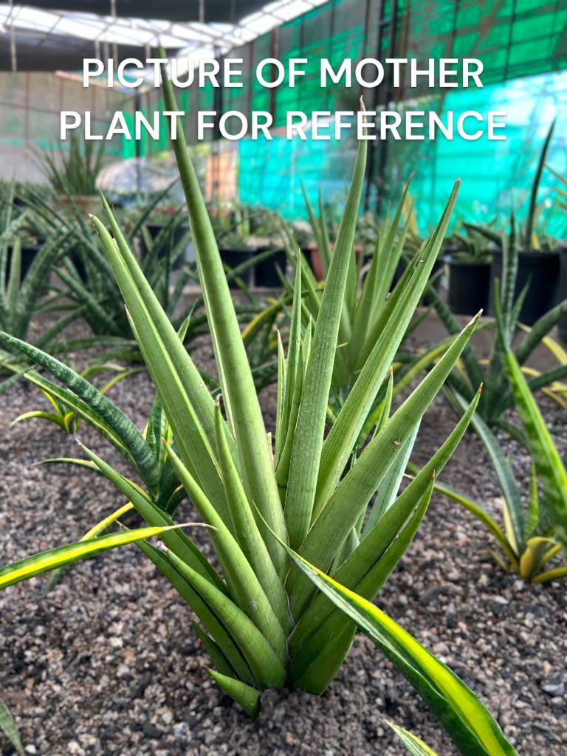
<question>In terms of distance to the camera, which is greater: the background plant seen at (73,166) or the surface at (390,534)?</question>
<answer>the background plant seen at (73,166)</answer>
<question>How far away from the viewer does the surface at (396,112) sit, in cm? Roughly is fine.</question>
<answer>422 cm</answer>
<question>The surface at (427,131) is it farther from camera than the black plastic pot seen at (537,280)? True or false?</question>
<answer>true</answer>
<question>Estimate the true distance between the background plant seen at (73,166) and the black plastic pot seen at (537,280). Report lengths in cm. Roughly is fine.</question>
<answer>187 cm</answer>
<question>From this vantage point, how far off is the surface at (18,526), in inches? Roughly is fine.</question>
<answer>67 in</answer>
